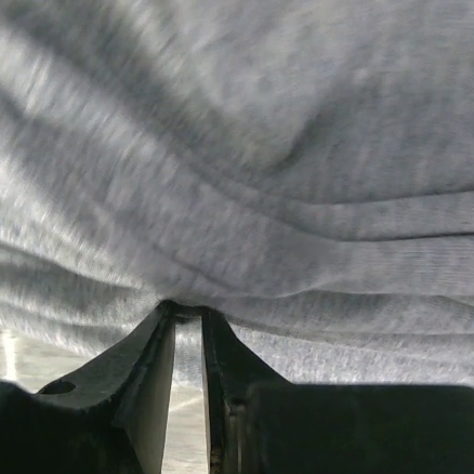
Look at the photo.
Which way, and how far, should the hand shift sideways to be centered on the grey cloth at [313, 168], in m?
0.034 right

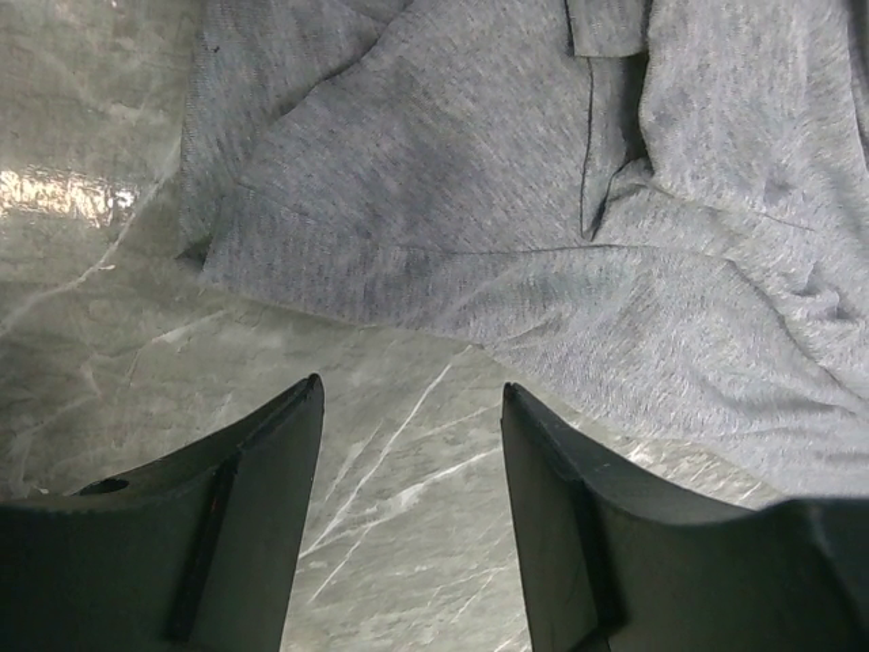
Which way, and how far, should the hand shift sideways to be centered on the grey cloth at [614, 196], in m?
0.070 right

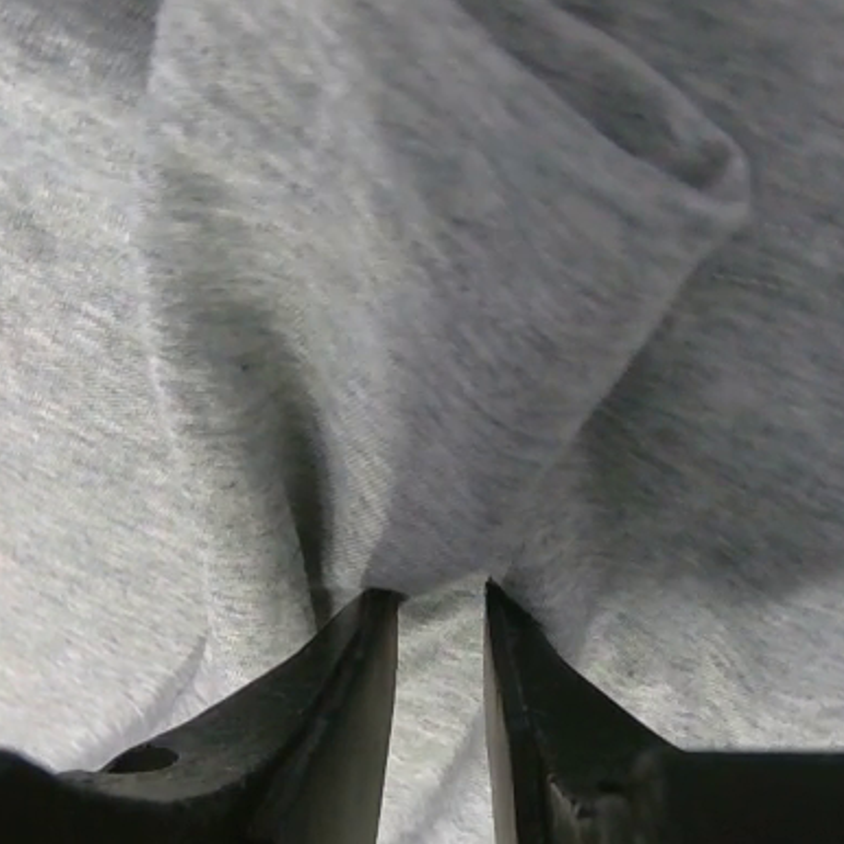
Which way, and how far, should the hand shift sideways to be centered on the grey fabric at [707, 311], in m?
0.034 right

